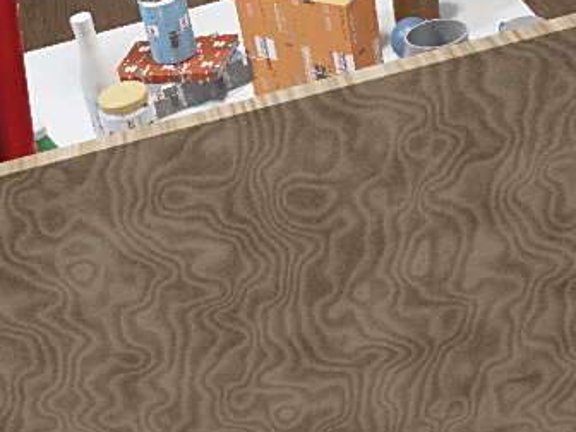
Order the surface at 194,86 and the surface at 528,328 by distance to the camera: which is closest? surface at 528,328
Order the surface at 105,74 and the surface at 211,11 by distance to the camera: which is closest? surface at 105,74
Estimate the true distance between the surface at 194,86 and the surface at 528,328. [m] Roughly is fine. Number only. 0.9
Can you tell how far the book seen at 189,71 is from the camera, in m? Roughly is fine. Number only. 1.8
What is the true 3D distance from the surface at 211,11 to the book seen at 189,71, in m? Roughly is fine. Number only. 0.4
What is the direct line distance between the surface at 105,74 and the surface at 426,36, in m? Roughly is fine. Number only. 0.5
Give me the direct distance from the surface at 186,64 to the surface at 84,86. [m] Roughly is fine. Number only. 0.2
Camera distance of the surface at 186,64, in m? Roughly is fine. Number only. 1.8
